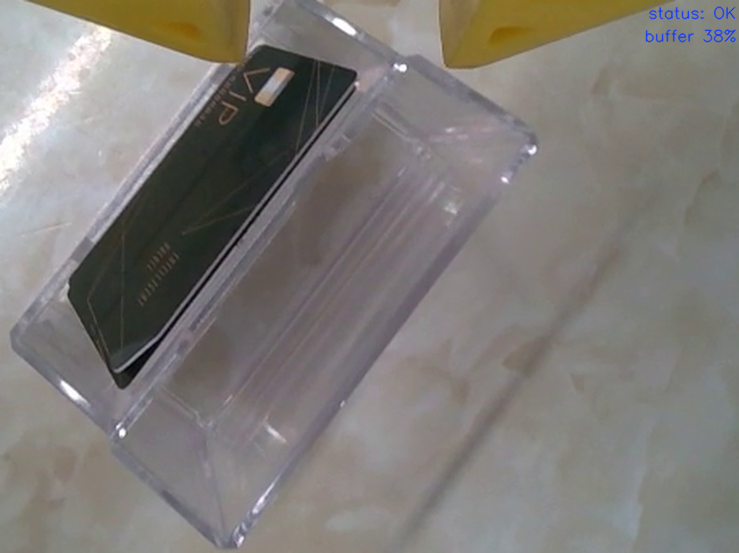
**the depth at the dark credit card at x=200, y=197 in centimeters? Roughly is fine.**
15cm

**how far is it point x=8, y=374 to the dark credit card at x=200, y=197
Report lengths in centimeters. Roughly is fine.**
9cm

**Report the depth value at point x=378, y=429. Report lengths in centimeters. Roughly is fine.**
19cm

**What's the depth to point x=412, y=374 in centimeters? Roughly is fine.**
19cm

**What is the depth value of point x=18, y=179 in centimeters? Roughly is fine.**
18cm

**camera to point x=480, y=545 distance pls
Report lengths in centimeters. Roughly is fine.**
19cm

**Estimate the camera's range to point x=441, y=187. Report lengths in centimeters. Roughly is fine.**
19cm

